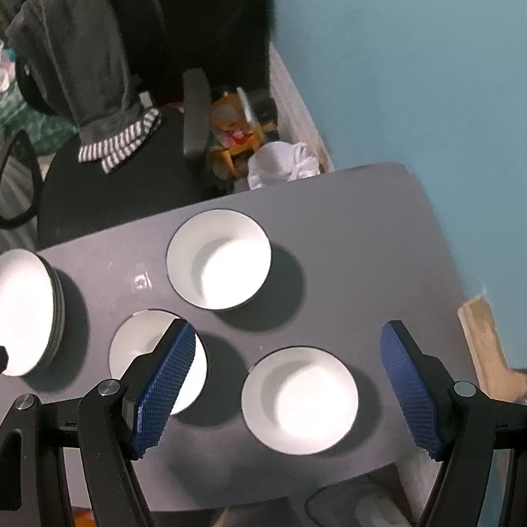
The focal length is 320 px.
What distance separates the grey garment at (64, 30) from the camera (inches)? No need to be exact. Its depth is about 17 in.
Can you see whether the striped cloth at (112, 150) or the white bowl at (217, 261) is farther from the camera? The striped cloth is more distant.
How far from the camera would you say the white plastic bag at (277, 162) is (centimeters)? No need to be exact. Somewhere near 76 cm.
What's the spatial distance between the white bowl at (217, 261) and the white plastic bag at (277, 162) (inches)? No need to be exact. My estimate is 19 in.
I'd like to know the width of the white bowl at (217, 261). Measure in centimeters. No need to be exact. 11 cm, roughly.
